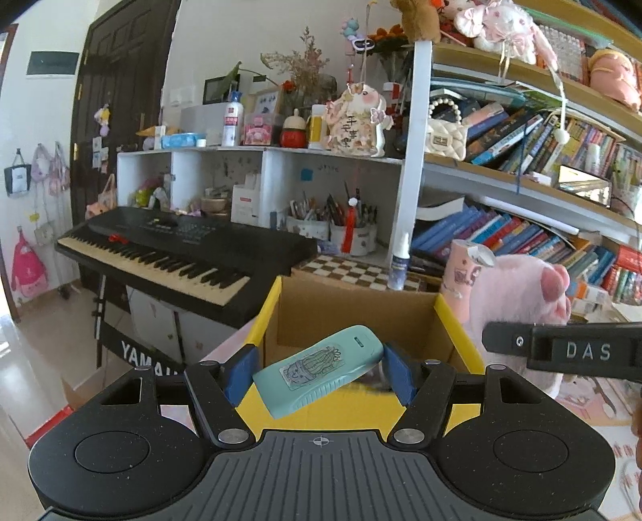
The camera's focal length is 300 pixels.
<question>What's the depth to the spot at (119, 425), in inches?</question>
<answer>Around 2.2 in.</answer>
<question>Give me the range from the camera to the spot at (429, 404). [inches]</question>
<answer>Around 2.8 in.</answer>
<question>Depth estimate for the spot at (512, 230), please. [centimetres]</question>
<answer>Around 64.3 cm.</answer>
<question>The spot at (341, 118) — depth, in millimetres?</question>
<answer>Around 619 mm.</answer>
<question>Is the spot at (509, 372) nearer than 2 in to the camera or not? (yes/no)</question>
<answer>No.</answer>
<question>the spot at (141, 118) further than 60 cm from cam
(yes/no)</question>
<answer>Yes.</answer>
